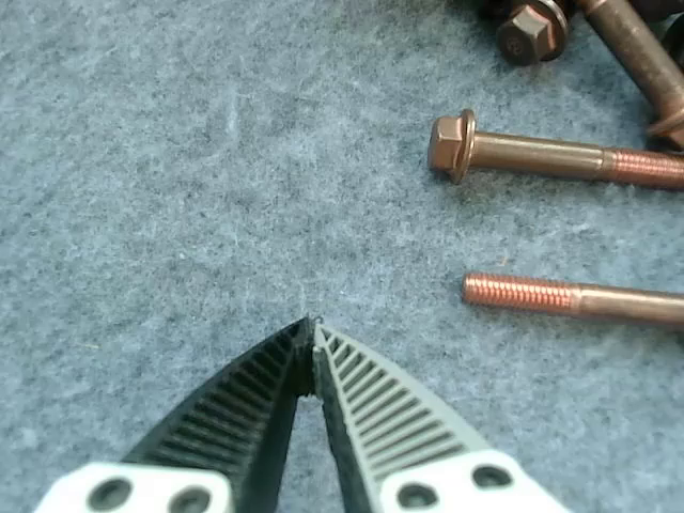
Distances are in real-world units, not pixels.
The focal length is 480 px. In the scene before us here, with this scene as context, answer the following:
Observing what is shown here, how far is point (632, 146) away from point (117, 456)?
0.577ft

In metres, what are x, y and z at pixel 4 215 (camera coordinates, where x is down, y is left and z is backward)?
(-0.013, 0.108, -0.156)

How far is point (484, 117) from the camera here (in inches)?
5.72

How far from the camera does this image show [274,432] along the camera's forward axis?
94 mm

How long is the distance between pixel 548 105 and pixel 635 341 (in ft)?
0.236

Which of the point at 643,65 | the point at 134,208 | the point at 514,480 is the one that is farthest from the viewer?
the point at 134,208

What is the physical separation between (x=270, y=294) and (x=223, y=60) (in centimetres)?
7.7

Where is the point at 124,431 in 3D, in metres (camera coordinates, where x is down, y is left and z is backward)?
(0.052, 0.064, -0.144)

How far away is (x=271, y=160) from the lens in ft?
0.490

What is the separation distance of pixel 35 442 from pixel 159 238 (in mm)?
72

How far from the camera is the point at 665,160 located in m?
0.133

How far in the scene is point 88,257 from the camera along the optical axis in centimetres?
15.1

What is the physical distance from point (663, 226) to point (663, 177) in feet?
0.044

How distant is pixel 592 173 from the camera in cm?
13.6

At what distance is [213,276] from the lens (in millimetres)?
147

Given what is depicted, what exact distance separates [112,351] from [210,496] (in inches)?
3.67

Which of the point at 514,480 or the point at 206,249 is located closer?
the point at 514,480

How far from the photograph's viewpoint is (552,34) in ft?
0.438

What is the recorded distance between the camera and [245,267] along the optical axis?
146 mm

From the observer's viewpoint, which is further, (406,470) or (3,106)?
(3,106)

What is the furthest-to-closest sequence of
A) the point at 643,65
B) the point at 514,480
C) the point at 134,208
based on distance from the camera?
the point at 134,208
the point at 643,65
the point at 514,480

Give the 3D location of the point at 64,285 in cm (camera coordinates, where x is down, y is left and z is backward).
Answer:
(0.9, 8.6, -15.1)
